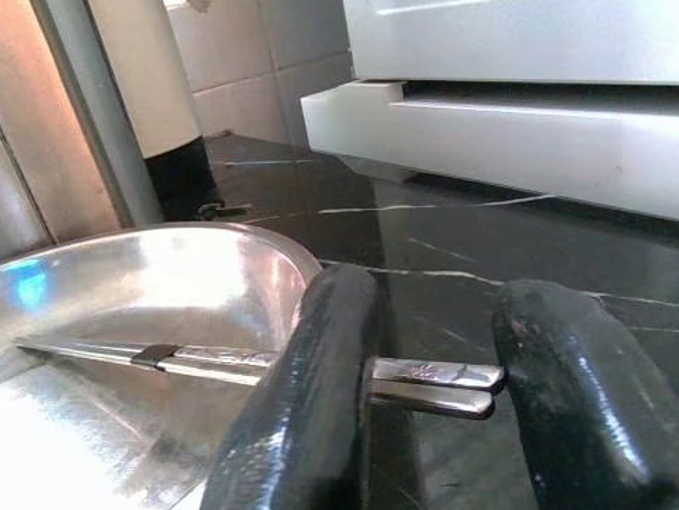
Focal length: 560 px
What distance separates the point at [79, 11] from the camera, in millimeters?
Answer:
roughly 258 mm
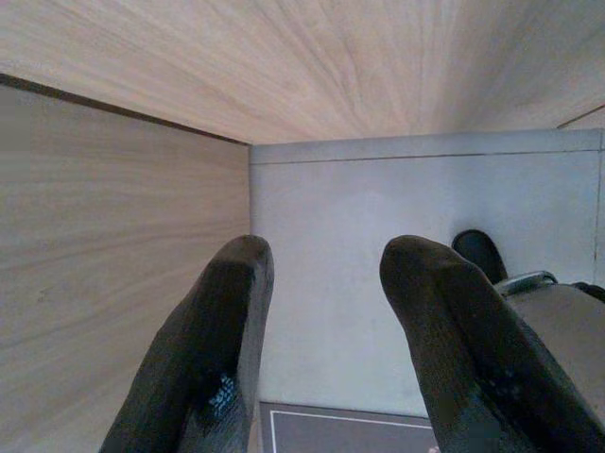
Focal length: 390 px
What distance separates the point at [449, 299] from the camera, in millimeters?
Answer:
roughly 68 mm
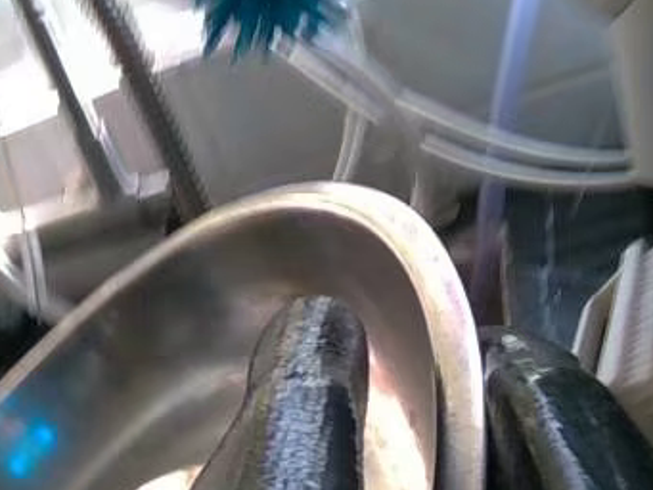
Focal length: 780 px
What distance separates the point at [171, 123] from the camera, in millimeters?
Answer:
roughly 286 mm
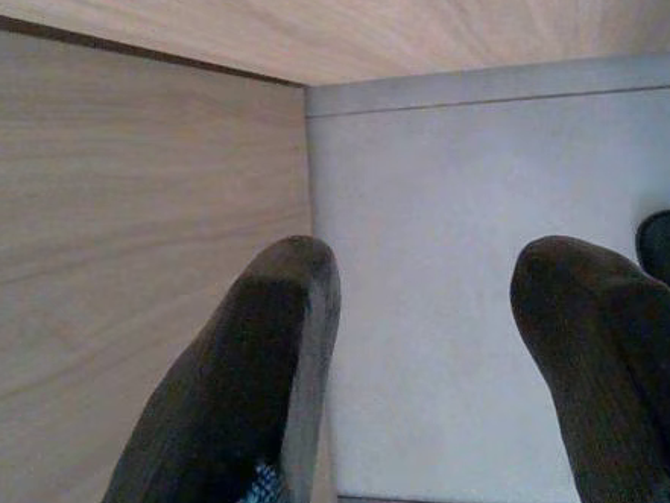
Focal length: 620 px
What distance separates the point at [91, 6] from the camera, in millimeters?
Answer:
roughly 338 mm
